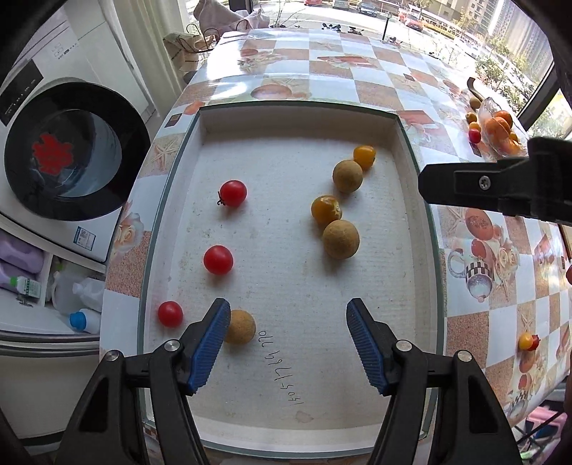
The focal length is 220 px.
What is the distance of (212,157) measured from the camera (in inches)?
7.89

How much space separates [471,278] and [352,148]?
0.585 feet

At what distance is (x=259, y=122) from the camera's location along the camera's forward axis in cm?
20.4

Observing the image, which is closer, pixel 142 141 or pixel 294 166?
pixel 294 166

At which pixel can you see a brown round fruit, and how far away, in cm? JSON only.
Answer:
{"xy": [240, 327], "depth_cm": 13.1}

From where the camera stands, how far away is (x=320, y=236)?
0.559 ft

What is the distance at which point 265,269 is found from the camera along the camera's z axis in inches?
6.42

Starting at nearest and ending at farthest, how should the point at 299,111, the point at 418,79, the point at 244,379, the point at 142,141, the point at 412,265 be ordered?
the point at 244,379, the point at 412,265, the point at 299,111, the point at 418,79, the point at 142,141

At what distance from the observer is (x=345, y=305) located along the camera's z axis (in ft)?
0.505

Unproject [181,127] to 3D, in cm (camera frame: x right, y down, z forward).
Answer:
(-13.2, -14.6, 22.3)

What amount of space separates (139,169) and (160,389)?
61.5 centimetres

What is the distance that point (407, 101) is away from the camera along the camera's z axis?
237mm

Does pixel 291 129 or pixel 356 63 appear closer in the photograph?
pixel 291 129

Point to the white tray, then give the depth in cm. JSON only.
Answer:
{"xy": [296, 118], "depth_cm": 19.9}

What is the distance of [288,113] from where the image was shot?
0.195m

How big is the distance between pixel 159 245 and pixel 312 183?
137 mm

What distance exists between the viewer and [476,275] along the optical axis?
160mm

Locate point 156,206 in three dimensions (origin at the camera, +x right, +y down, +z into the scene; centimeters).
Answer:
(-13.0, -3.8, 18.8)

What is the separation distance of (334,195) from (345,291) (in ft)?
0.266
